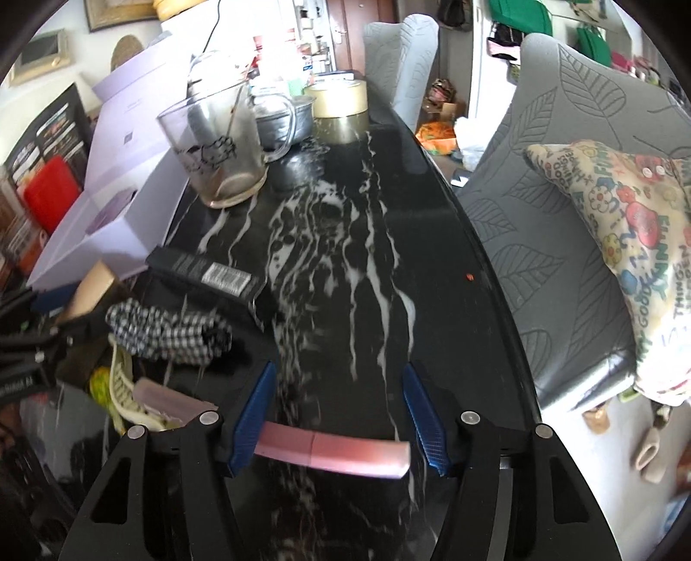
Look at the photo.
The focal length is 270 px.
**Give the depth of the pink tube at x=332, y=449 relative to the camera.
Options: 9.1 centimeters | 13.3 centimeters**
9.1 centimeters

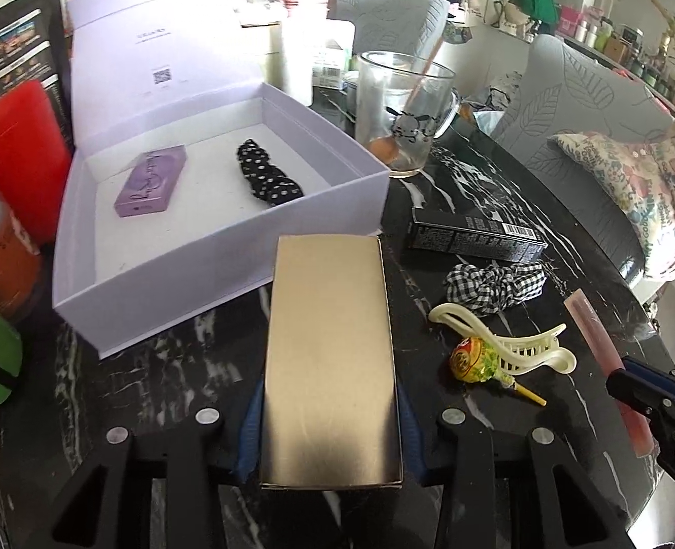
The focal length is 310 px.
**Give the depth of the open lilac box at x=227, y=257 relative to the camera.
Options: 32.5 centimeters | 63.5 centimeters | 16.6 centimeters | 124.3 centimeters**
16.6 centimeters

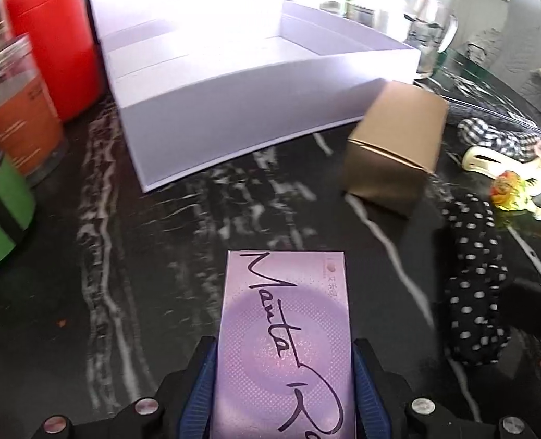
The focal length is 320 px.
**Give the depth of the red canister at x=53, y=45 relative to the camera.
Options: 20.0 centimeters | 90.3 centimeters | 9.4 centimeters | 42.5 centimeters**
20.0 centimeters

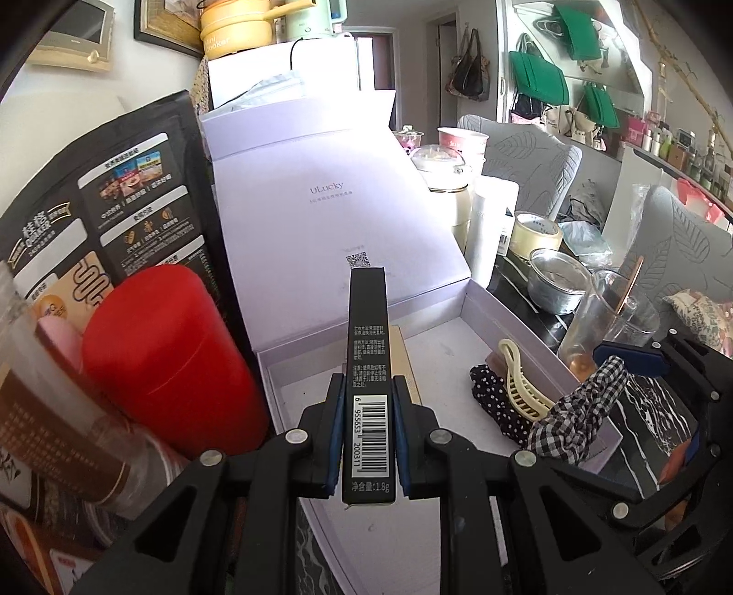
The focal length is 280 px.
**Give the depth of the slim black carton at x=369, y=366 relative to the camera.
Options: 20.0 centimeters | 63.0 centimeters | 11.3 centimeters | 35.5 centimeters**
11.3 centimeters

